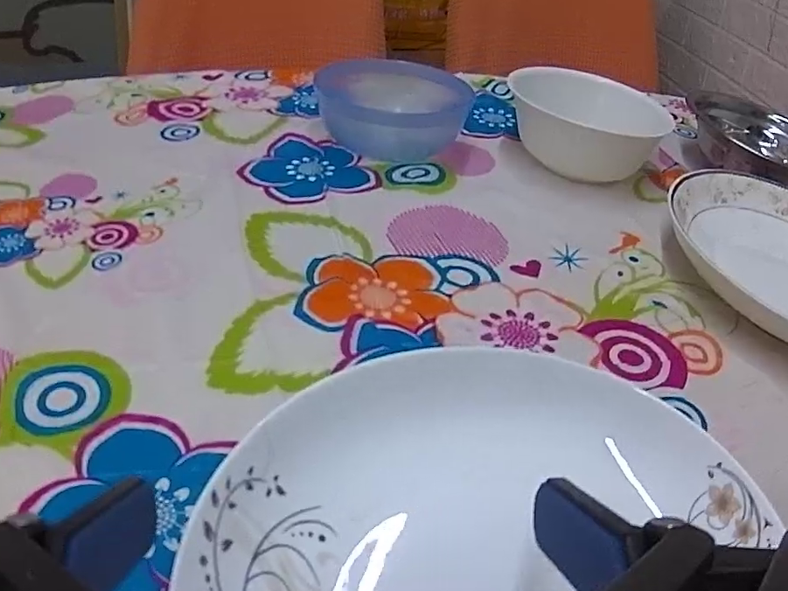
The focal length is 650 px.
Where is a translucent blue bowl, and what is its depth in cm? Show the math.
Position in the image: (392, 115)
Endpoints: (318, 104), (464, 118)
Apparent size = sqrt((464 - 318)^2 + (118 - 104)^2) = 147 px
True size ≈ 8.5 cm
Depth = focal length * true size / apparent size = 650 * 8.5 / 147 = 37.6 cm
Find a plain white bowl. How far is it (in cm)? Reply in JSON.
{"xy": [587, 147], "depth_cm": 36.2}
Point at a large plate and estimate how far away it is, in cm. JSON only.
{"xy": [363, 530], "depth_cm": 17.8}
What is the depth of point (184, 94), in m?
0.462
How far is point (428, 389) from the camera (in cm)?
19.5
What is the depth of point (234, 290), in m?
0.285
